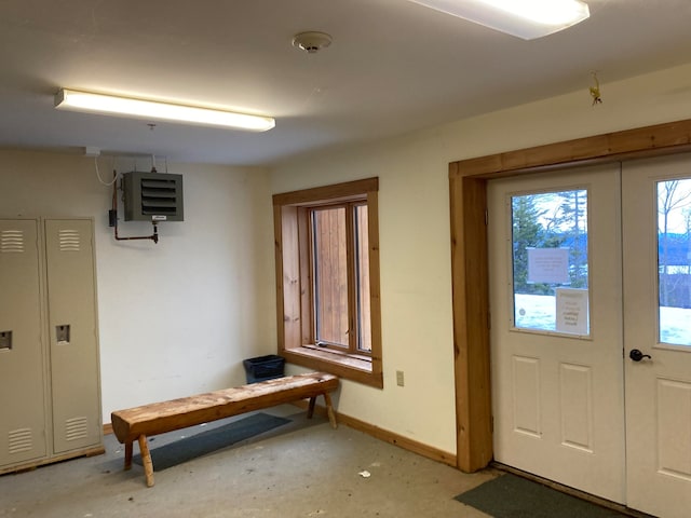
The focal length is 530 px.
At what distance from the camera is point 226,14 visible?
1.81 m

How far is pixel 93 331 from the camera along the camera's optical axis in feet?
13.1

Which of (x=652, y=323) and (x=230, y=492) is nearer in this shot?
(x=652, y=323)

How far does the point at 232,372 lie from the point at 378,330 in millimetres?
1761

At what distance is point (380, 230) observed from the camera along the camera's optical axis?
4.09 meters

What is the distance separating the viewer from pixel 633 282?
2.85m

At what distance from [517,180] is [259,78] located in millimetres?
1745

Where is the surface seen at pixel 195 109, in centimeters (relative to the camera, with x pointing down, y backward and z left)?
(-83, -296, 83)

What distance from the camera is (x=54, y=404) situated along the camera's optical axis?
3.82 m

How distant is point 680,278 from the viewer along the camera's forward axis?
268 cm

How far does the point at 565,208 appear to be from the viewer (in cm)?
313

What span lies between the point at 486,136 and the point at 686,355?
1619mm

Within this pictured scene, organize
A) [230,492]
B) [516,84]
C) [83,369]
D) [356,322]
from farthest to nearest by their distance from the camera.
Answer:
[356,322], [83,369], [230,492], [516,84]

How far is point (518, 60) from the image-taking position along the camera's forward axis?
2.35 metres

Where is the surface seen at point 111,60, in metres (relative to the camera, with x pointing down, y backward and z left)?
(-0.83, -2.23, 0.98)

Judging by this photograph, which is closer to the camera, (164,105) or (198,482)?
(164,105)

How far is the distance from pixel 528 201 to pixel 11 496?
3.70 meters

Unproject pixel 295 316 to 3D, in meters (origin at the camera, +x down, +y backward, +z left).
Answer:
(0.56, -5.22, 0.49)

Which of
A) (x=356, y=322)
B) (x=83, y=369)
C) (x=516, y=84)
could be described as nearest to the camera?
(x=516, y=84)

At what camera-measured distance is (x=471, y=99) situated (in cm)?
295

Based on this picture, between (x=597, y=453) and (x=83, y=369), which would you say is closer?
(x=597, y=453)

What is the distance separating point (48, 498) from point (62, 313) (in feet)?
4.08

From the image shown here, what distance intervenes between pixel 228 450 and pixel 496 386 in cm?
200
